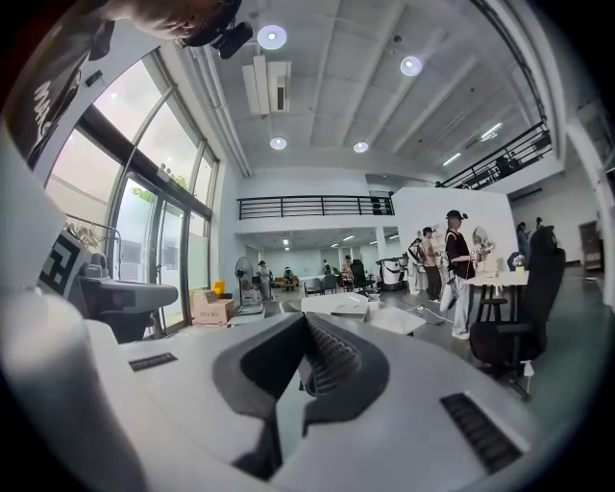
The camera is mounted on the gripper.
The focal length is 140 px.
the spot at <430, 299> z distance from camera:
8.3 feet
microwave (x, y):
no microwave visible
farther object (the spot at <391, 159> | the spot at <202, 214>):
the spot at <391, 159>
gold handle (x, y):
not found
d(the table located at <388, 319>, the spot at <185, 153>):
15.1 feet
